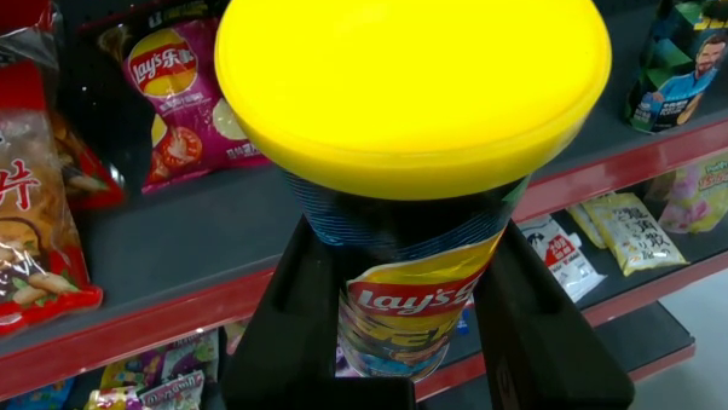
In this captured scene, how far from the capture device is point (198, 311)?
1.164ft

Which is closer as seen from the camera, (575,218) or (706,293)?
(575,218)

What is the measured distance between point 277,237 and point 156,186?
0.193m

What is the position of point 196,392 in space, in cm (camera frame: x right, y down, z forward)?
(-28.9, 32.5, 67.9)

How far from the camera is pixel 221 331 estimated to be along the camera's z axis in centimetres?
78.7

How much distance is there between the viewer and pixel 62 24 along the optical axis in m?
0.456

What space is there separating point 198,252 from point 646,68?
50.7 centimetres

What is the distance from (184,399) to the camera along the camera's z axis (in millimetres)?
672

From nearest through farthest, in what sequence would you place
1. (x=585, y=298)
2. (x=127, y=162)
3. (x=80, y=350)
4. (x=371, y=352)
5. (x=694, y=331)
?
(x=371, y=352), (x=80, y=350), (x=127, y=162), (x=585, y=298), (x=694, y=331)

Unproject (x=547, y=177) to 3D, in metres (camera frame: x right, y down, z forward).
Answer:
(0.188, -0.028, 0.396)

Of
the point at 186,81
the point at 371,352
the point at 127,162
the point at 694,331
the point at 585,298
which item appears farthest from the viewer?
the point at 694,331

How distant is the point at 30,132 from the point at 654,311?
56.94 inches

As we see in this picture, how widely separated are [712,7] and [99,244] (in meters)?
0.644

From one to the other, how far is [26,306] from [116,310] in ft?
0.247

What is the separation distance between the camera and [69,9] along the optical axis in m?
0.453

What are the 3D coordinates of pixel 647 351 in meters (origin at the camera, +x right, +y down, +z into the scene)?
(0.776, 0.400, 1.041)

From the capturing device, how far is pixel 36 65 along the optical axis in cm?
41.8

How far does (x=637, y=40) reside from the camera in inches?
22.17

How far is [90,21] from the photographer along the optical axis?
1.521ft

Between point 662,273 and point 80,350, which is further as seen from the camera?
point 662,273

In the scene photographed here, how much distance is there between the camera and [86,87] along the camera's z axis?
1.666 ft

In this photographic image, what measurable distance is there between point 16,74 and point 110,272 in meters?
0.229
